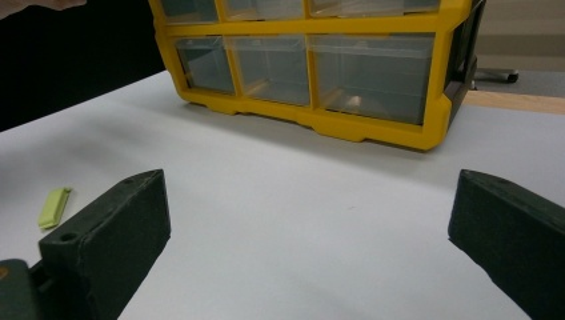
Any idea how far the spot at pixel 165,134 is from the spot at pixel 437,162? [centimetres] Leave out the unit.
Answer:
33.0
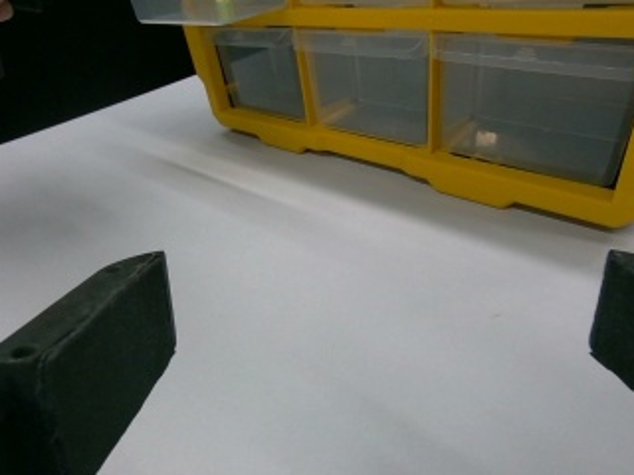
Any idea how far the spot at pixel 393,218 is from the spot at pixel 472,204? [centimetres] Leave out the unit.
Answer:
5.6
